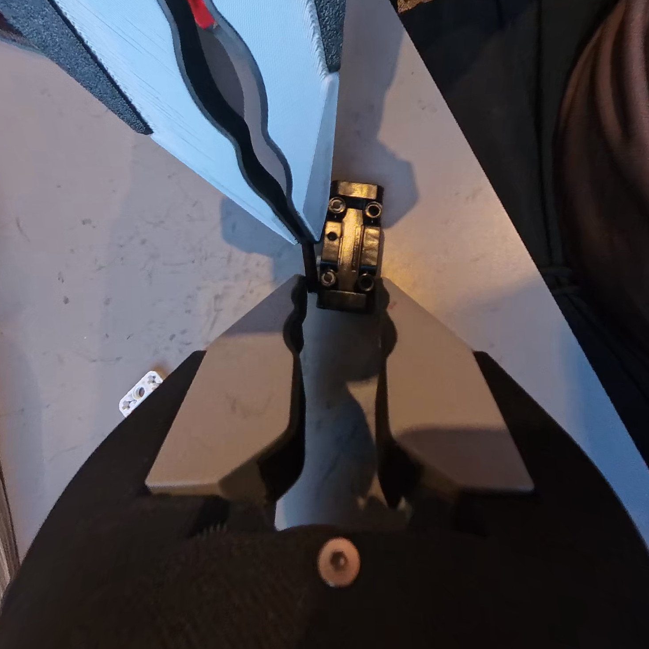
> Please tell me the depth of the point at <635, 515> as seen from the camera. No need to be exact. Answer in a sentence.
The z-distance from the camera to the point at <635, 515> is 12 cm.
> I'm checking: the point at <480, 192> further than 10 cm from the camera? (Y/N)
Y
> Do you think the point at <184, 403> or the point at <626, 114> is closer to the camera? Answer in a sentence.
Of the point at <184, 403> and the point at <626, 114>, the camera is closer to the point at <184, 403>.
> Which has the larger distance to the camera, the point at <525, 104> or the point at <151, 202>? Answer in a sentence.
From the camera's viewpoint, the farther of the point at <525, 104> and the point at <151, 202> is the point at <525, 104>.
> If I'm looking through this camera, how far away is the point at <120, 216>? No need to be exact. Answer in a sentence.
From the viewpoint of this photo, the point at <120, 216> is 19 cm away.
